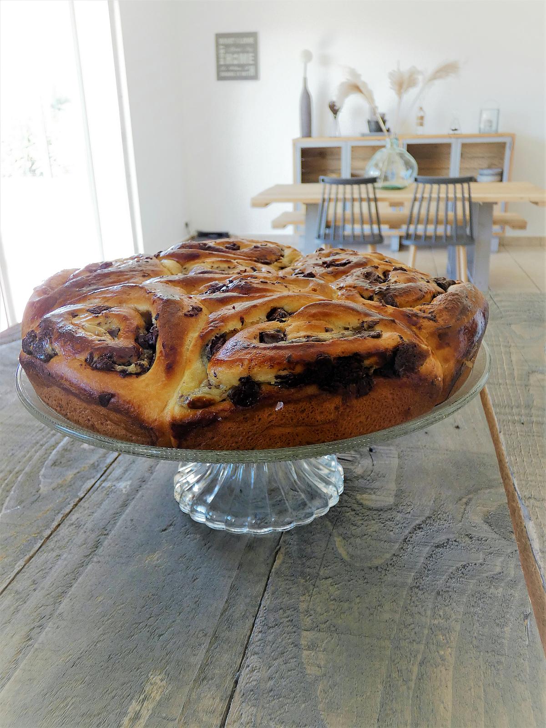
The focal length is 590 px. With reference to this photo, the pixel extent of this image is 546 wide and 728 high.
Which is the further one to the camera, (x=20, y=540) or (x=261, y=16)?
(x=261, y=16)

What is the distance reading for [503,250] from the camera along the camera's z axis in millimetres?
4988

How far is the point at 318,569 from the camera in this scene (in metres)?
0.57

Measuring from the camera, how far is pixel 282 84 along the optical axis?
16.8 feet

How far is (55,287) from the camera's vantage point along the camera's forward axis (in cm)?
82

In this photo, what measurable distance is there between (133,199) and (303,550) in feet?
13.9

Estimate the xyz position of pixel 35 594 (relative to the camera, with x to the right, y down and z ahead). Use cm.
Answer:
(-22, 22, 55)

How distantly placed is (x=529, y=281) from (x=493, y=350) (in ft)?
11.1

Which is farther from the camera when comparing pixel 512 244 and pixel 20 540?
pixel 512 244

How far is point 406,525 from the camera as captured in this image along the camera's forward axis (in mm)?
635

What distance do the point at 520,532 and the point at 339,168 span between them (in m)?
4.89

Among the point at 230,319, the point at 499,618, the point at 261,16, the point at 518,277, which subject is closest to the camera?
the point at 499,618

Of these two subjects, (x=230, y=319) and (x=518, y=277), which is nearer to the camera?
(x=230, y=319)

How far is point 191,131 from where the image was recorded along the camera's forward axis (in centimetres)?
540

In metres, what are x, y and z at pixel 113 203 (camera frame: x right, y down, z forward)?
(-1.18, -1.18, 4.34)

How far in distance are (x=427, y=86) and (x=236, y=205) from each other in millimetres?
1951

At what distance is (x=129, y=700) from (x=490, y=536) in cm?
38

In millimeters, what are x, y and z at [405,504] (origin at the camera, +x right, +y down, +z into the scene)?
(151, 160, 671)

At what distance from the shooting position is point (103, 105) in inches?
162

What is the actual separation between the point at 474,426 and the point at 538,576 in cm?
32

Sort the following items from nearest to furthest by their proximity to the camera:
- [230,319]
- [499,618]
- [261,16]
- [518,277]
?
[499,618] < [230,319] < [518,277] < [261,16]

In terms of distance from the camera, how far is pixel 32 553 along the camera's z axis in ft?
1.98

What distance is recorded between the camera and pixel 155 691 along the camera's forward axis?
1.47ft
